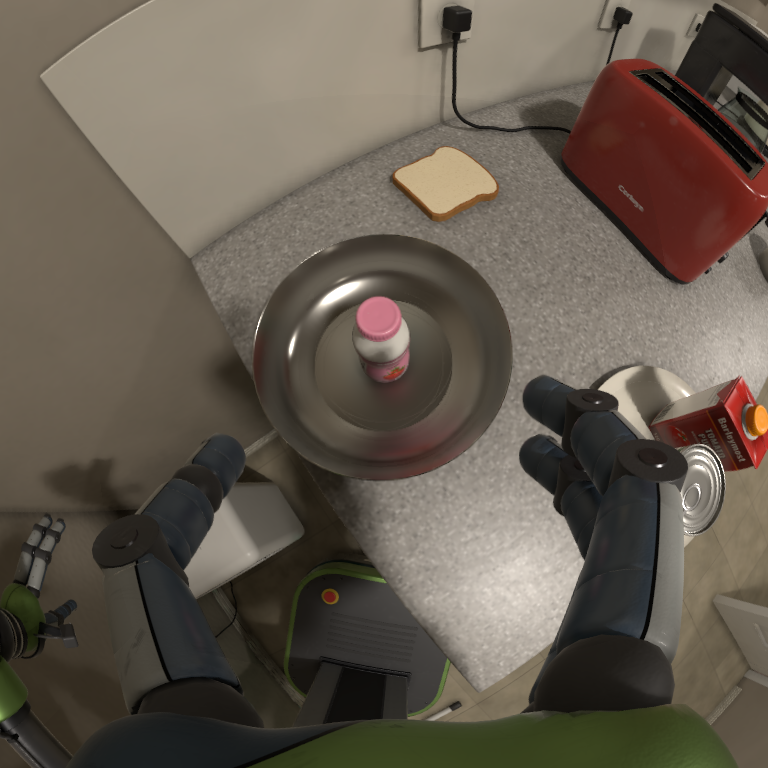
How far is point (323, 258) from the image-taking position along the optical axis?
0.345 meters

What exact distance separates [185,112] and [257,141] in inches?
3.85

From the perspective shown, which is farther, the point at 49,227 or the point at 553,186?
the point at 553,186

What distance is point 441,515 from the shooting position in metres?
0.331

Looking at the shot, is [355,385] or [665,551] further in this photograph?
[355,385]

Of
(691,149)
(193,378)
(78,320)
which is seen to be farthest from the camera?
(193,378)

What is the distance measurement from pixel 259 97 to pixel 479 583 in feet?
1.753

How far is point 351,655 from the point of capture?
84.8 cm

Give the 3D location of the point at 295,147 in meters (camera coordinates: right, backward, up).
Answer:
(-0.106, -0.372, 0.284)

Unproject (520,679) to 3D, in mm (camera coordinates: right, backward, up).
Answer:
(509, -999, -1102)

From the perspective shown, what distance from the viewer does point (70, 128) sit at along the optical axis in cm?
18.3

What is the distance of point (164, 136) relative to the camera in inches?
10.11

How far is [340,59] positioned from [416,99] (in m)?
0.145

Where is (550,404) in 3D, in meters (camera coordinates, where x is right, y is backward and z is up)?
(0.051, -0.105, -0.006)

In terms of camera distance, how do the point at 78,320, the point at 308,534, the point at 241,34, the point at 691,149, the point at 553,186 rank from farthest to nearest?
the point at 308,534 → the point at 553,186 → the point at 78,320 → the point at 691,149 → the point at 241,34

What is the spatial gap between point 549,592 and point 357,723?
0.365 meters

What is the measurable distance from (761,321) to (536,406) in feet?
2.022

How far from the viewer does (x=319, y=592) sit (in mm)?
902

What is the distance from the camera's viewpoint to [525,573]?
0.311 metres

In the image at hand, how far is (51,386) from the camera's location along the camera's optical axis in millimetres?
398

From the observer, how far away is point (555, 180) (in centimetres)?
42.6

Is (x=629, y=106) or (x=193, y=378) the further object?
(x=193, y=378)

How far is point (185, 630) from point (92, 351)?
545mm
